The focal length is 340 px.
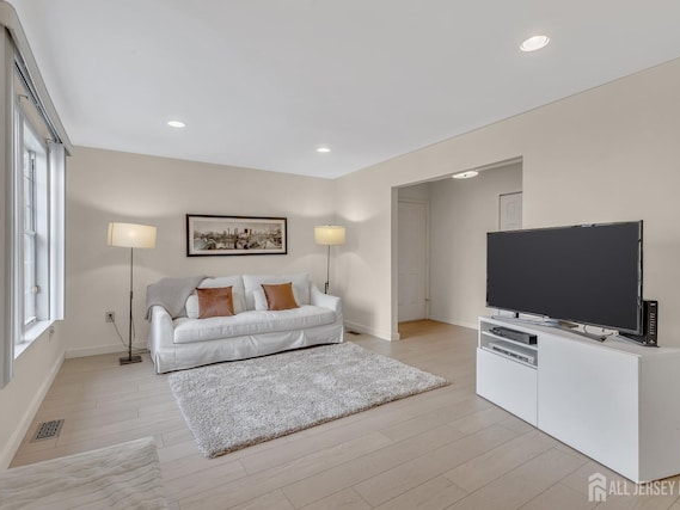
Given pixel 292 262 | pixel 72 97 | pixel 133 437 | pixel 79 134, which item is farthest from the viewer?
pixel 292 262

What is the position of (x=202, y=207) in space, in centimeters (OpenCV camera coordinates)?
(-187, -65, 462)

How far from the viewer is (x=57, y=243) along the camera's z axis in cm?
302

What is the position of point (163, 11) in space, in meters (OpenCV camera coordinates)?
(-0.90, -1.23, 1.72)

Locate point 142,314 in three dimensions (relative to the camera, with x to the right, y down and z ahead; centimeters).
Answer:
(-247, 75, 425)

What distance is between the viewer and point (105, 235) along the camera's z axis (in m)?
4.04

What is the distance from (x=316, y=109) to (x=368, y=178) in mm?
2180

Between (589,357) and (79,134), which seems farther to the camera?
(79,134)

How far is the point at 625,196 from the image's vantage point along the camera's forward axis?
2.51 m

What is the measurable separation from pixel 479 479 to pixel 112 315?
13.6ft

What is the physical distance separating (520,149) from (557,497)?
2.60m

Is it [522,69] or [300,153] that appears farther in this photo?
[300,153]

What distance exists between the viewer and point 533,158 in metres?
3.02

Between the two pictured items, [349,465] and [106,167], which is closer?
[349,465]

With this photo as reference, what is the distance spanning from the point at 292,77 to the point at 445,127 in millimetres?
1687

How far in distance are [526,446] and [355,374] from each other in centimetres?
153

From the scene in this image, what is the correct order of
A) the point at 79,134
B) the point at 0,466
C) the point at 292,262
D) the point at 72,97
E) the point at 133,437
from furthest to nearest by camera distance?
the point at 292,262 → the point at 79,134 → the point at 72,97 → the point at 133,437 → the point at 0,466

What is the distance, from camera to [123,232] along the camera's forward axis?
3.54m

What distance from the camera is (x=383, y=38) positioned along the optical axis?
199cm

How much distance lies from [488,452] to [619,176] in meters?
2.13

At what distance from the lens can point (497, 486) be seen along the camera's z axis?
181cm

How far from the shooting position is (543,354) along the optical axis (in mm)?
2375

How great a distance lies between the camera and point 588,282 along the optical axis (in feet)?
7.41
